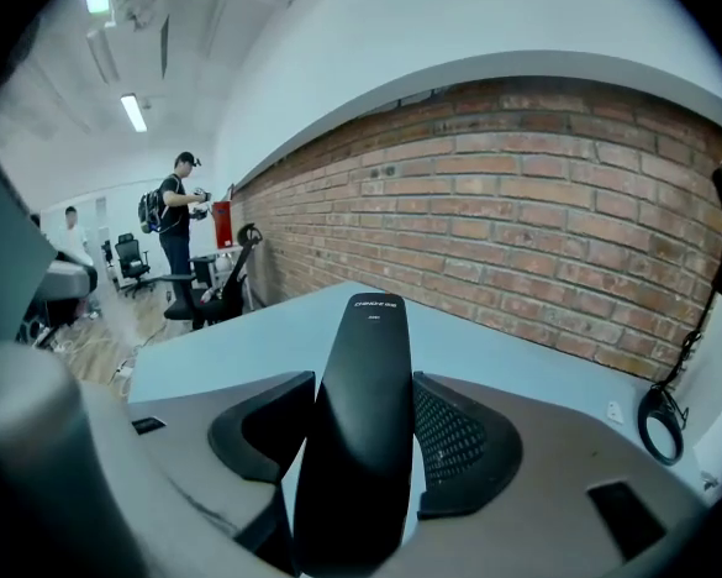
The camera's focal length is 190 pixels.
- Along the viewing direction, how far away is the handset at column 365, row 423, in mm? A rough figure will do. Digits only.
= 81
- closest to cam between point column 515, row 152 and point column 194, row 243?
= point column 515, row 152
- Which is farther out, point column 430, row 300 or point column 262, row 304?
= point column 262, row 304
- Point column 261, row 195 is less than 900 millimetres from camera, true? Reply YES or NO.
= NO
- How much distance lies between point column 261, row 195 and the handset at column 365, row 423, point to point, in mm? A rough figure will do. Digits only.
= 1947
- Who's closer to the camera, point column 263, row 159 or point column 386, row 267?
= point column 386, row 267
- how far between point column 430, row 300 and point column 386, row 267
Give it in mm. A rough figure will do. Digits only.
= 207
